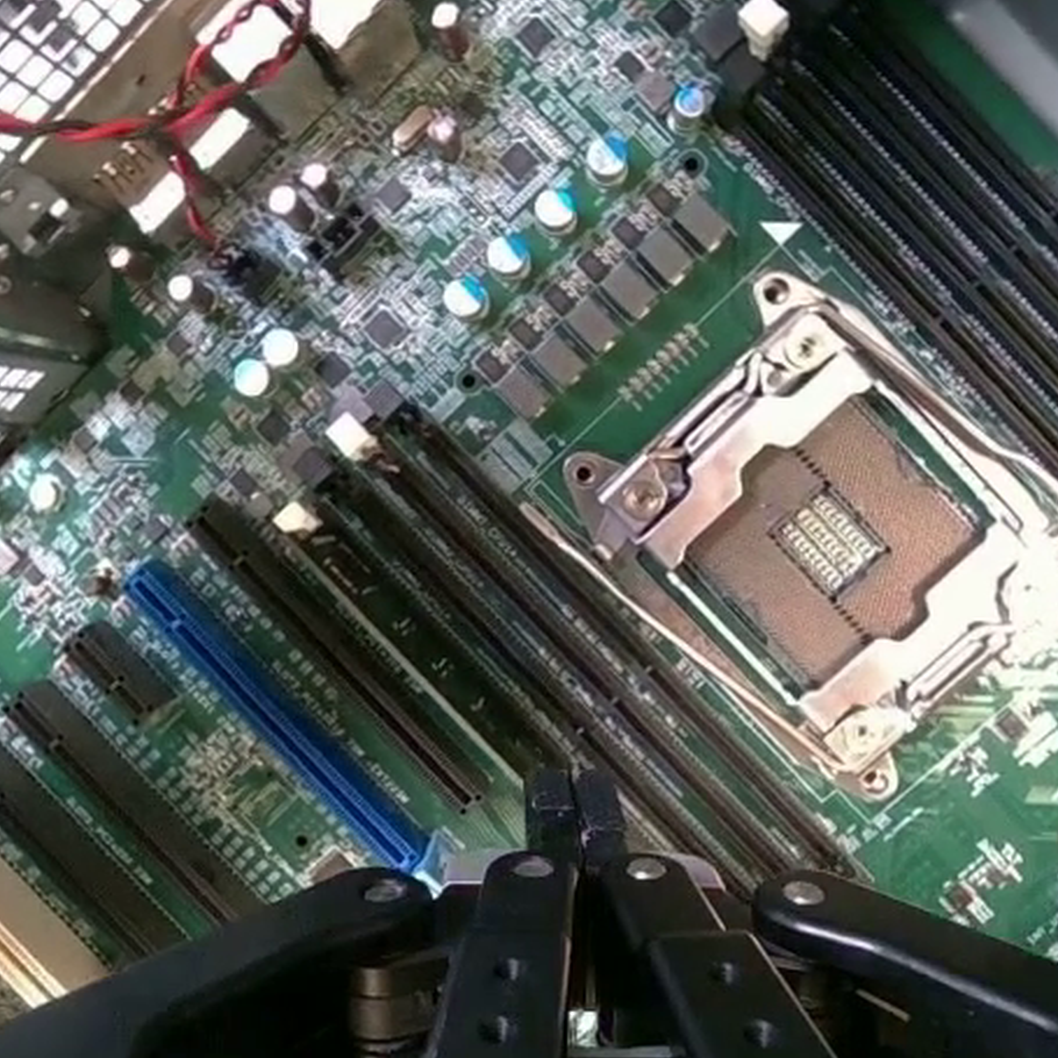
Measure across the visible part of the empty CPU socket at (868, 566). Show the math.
Actual size ≈ 8.3 cm
Endpoints: (693, 403), (977, 668)
Size in the image = √((977 − 693)² + (668 − 403)²) = 388 px
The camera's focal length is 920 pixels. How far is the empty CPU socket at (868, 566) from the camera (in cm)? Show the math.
Distance = focal length × actual size / size in the image = 920 × 8.3 / 388 = 19.7 cm
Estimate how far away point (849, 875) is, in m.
0.19
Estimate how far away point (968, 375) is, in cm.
19.1
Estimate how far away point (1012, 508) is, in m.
0.19
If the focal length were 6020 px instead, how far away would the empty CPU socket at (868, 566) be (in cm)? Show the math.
Distance = focal length × actual size / size in the image = 6020 × 8.3 / 388 = 128.8 cm
